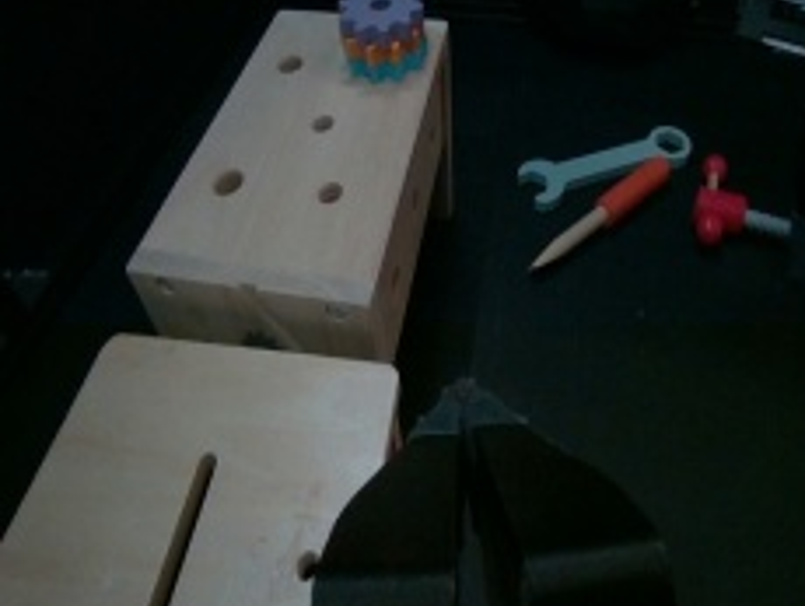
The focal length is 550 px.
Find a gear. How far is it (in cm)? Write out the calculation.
Pixel: (379, 15)
Edge pixels: (341, 35), (421, 27)
Size in the image = sqrt((421 - 341)^2 + (35 - 27)^2) = 80 px
Actual size ≈ 3.8 cm
Depth = focal length * actual size / size in the image = 550 * 3.8 / 80 = 26.1 cm
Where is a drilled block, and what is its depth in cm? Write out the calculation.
Pixel: (299, 173)
Edge pixels: (274, 338), (313, 11)
Size in the image = sqrt((313 - 274)^2 + (338 - 11)^2) = 329 px
Actual size ≈ 15.1 cm
Depth = focal length * actual size / size in the image = 550 * 15.1 / 329 = 25.2 cm
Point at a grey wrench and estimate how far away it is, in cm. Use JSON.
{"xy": [607, 162], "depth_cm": 36.0}
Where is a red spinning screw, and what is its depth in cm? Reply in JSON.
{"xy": [722, 208], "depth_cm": 32.9}
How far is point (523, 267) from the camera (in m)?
0.329
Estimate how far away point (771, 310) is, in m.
0.306
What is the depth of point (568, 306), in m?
0.313
